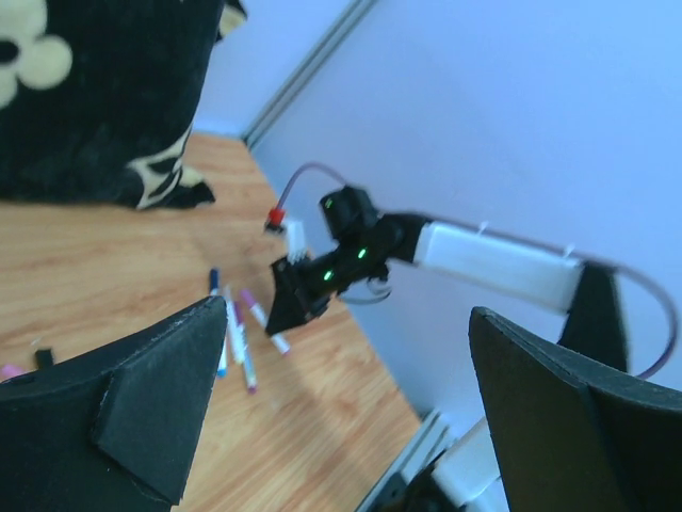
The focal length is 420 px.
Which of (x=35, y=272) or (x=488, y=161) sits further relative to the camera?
(x=488, y=161)

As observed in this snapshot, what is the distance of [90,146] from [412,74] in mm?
572

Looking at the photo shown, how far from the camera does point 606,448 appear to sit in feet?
0.22

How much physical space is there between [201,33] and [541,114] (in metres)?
0.53

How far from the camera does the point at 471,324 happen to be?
0.15 m

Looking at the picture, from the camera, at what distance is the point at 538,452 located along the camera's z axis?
0.09 metres

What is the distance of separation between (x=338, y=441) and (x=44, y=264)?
447 mm

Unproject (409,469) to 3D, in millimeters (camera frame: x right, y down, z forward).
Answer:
(103, 348, 686)

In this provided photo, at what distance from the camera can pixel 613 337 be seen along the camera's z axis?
0.38 meters

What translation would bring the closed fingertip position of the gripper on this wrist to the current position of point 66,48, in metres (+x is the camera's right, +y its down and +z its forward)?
(-0.250, -0.207, 0.218)

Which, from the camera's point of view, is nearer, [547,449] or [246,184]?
[547,449]

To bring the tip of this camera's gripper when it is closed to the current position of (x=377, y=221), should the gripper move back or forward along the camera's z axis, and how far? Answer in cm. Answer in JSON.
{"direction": "forward", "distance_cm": 39.0}

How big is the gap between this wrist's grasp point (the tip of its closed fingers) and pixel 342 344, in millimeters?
628

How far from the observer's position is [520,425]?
0.338ft

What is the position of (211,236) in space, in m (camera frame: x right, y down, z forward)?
(-0.222, -0.038, 0.680)

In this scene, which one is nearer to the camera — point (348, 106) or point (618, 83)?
point (618, 83)

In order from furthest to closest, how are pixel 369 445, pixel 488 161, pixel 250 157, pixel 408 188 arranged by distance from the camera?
1. pixel 250 157
2. pixel 408 188
3. pixel 488 161
4. pixel 369 445

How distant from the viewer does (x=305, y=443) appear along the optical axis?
57.1cm

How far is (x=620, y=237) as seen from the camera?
652 millimetres

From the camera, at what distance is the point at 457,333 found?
80.4cm

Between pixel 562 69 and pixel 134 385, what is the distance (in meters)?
0.77

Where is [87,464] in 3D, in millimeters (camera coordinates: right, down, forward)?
(-46, 36, 73)

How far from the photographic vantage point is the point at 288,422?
1.869 ft

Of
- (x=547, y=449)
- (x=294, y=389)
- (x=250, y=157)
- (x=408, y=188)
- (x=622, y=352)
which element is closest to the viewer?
(x=547, y=449)

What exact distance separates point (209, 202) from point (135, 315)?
0.25m

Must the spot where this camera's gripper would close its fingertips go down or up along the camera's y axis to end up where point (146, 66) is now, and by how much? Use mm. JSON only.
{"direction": "up", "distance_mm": 227}

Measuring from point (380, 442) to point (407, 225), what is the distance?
1.249ft
